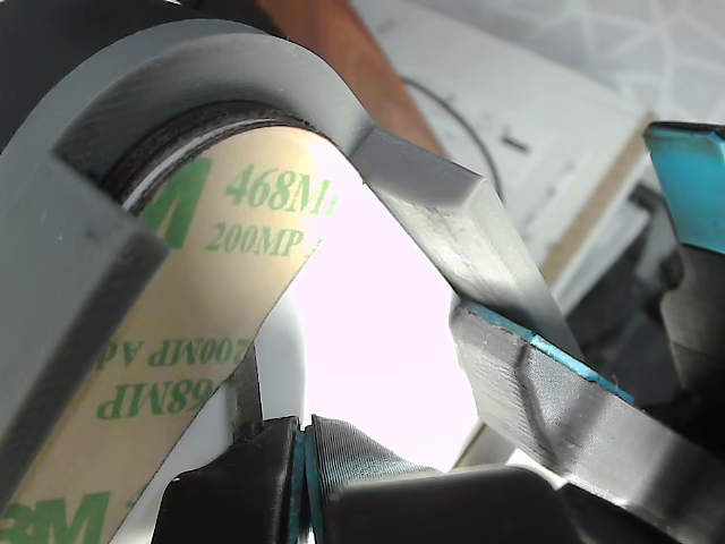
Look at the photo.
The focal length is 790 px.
**i need the depth for the spot at pixel (x=629, y=328)
(in cm) Tell me briefly.**
Somewhere near 205.2 cm.

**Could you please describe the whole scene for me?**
This is a close-up view of a roll of tape with a printed tan backing, sitting within a grey curved part beside a bright white area. Dark and grey gripper-like parts with teal edges appear along the bottom and right. Behind them are a blurry pale surface, a reddish-brown piece and a thin dark cable.

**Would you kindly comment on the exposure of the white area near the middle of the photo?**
It is overexposed, so the white area looks washed out with almost no detail.

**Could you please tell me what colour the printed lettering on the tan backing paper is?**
Green

